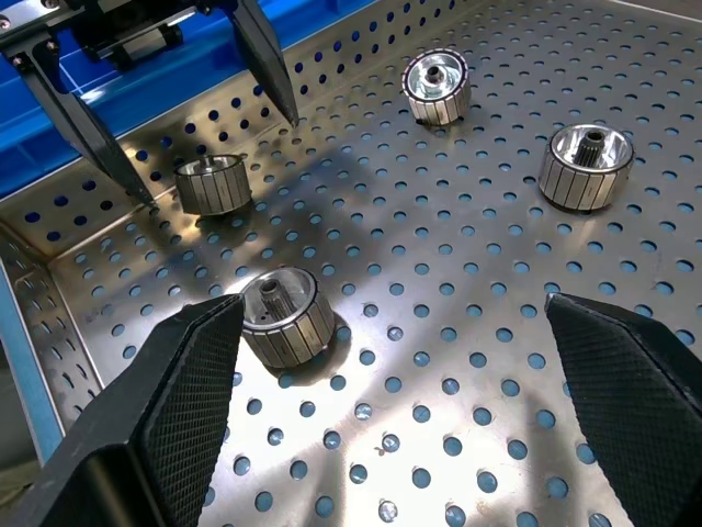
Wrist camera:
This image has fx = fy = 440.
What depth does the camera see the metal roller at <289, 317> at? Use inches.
approximately 6.3 inches
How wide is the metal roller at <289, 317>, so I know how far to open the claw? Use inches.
approximately 1.3 inches
